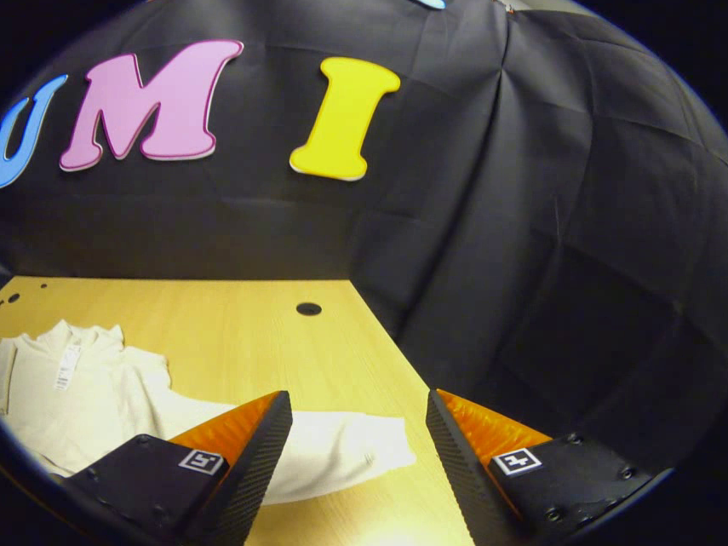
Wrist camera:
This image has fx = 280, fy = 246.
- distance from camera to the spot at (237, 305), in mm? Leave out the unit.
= 497
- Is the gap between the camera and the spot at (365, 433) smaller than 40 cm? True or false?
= True.
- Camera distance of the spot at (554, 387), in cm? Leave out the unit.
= 45.5
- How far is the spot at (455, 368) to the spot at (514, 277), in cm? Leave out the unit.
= 31.0
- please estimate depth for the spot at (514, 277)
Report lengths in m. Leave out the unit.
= 0.560
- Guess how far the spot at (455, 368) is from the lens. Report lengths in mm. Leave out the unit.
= 658
